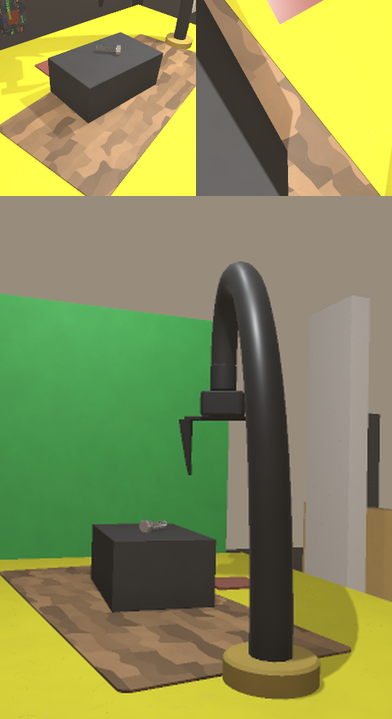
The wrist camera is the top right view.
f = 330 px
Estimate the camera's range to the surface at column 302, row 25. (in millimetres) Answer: about 298 millimetres
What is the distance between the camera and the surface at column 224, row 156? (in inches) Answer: about 9.0 inches
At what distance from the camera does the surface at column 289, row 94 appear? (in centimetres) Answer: about 31.6 centimetres
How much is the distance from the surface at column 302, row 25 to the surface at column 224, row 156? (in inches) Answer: about 5.5 inches
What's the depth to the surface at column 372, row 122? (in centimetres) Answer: about 33.2 centimetres
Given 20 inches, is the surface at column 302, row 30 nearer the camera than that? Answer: yep
